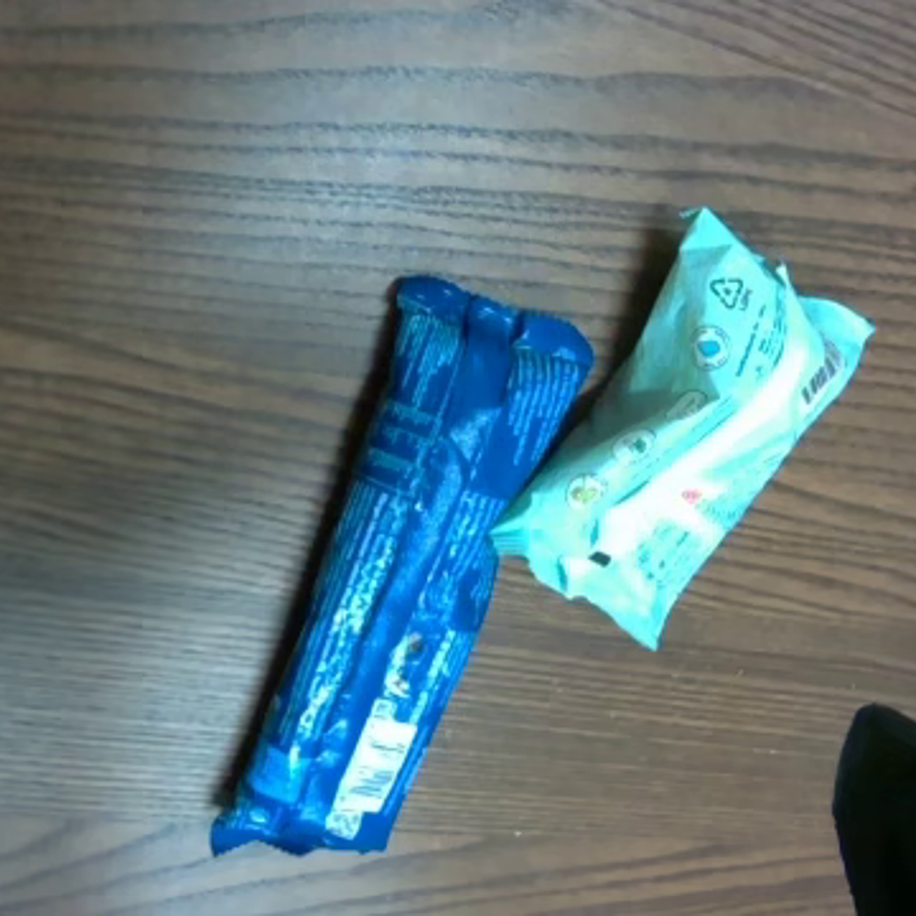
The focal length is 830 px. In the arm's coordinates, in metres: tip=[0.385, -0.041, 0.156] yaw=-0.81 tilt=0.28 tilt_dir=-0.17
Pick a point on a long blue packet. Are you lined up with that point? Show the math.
Long blue packet: pixel (492, 360)
Spot straight below the gripper: (264, 419)
Gap right in the picture ≈ 0.063 m
Gap up in the picture ≈ 0.020 m
Picture right, in the arm's axes = (cos(yaw), sin(yaw)) = (cos(-0.81), sin(-0.81)) = (0.689, -0.724)
Picture up, in the arm's axes = (-sin(yaw), cos(yaw)) = (0.724, 0.689)
Move = gap right × picture right + gap up × picture up = 0.063 × (0.689, -0.724) + 0.020 × (0.724, 0.689) = (0.058, -0.032) m
New position = tip + move = (0.385, -0.041) + (0.058, -0.032) = (0.443, -0.073) m
Length of the move = √(0.058² + (-0.032)²) = 0.066 m
Lined up (within 0.02 m)? 0.066 ≥ 0.02, so no
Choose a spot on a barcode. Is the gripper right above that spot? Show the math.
Barcode: pixel (835, 360)
Spot straight below the gripper: (264, 419)
Gap right in the picture ≈ 0.171 m
Gap up in the picture ≈ 0.018 m
Picture right, in the arm's axes = (cos(yaw), sin(yaw)) = (cos(-0.81), sin(-0.81)) = (0.689, -0.724)
Picture up, in the arm's axes = (-sin(yaw), cos(yaw)) = (0.724, 0.689)
Move = gap right × picture right + gap up × picture up = 0.171 × (0.689, -0.724) + 0.018 × (0.724, 0.689) = (0.131, -0.111) m
New position = tip + move = (0.385, -0.041) + (0.131, -0.111) = (0.516, -0.152) m
Length of the move = √(0.131² + (-0.111)²) = 0.172 m
Lined up (within 0.02 m)? 0.172 ≥ 0.02, so no
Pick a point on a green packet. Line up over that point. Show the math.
Green packet: pixel (746, 357)
Spot straight below the gripper: (264, 419)
Gap right in the picture ≈ 0.133 m
Gap up in the picture ≈ 0.021 m
Picture right, in the arm's axes = (cos(yaw), sin(yaw)) = (cos(-0.81), sin(-0.81)) = (0.689, -0.724)
Picture up, in the arm's axes = (-sin(yaw), cos(yaw)) = (0.724, 0.689)
Move = gap right × picture right + gap up × picture up = 0.133 × (0.689, -0.724) + 0.021 × (0.724, 0.689) = (0.107, -0.082) m
New position = tip + move = (0.385, -0.041) + (0.107, -0.082) = (0.492, -0.123) m
Length of the move = √(0.107² + (-0.082)²) = 0.135 m
Lined up before moving (within 0.02 m)? 0.135 ≥ 0.02, so no
